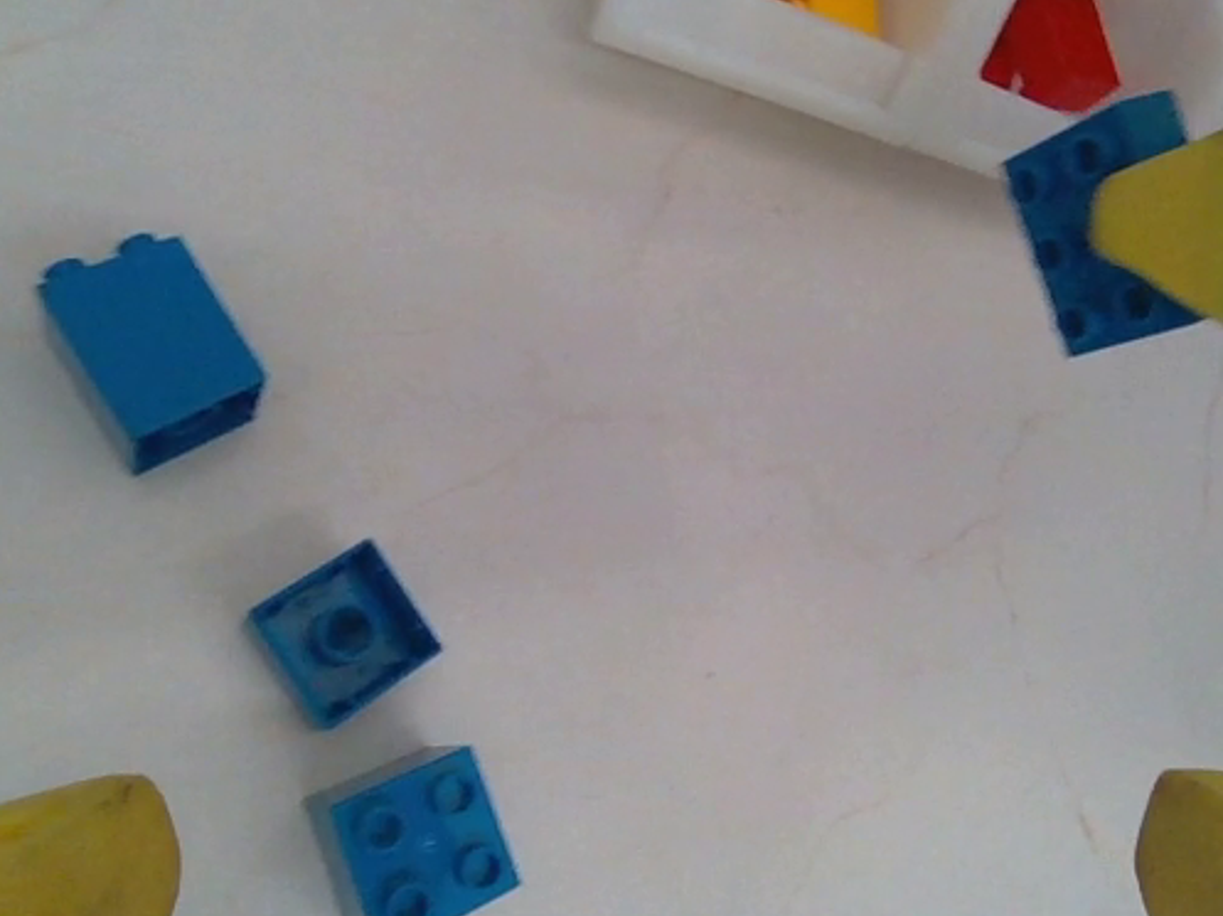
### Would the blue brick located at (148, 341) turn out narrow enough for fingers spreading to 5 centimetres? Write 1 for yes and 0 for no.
1

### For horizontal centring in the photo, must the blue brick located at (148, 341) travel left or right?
Right.

